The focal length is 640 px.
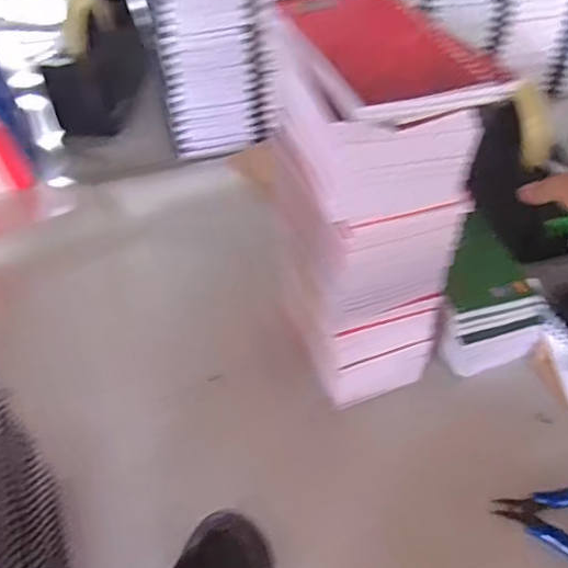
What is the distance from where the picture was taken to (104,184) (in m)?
0.726

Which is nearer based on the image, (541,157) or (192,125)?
(541,157)

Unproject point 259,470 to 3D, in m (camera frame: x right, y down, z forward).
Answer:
(-0.019, 0.148, 0.497)

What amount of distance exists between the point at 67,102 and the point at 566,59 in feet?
1.970

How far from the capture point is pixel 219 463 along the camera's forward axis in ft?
1.636

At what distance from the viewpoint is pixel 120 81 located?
2.629 ft

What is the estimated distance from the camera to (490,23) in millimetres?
753

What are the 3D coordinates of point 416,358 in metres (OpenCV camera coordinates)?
(0.109, 0.061, 0.515)

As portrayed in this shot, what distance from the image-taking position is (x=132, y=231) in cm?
68.4

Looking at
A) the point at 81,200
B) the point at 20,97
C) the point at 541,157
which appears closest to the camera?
the point at 541,157

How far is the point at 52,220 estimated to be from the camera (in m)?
0.690

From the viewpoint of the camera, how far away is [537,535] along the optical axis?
436 mm

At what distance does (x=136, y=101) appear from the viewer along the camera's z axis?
0.817m

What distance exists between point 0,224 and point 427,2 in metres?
0.522

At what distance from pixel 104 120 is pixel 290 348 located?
0.394 m

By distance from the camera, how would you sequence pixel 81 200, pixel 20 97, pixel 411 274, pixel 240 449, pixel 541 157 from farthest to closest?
pixel 20 97 > pixel 81 200 > pixel 541 157 > pixel 240 449 > pixel 411 274

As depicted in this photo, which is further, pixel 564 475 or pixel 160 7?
pixel 160 7

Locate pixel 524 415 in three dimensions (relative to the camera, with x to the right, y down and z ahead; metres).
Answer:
(0.198, 0.108, 0.505)

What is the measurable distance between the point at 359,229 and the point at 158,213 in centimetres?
35.6

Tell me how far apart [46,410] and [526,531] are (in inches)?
14.46

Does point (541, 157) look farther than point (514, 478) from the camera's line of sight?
Yes

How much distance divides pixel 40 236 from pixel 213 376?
25.0 centimetres

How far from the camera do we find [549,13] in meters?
0.751
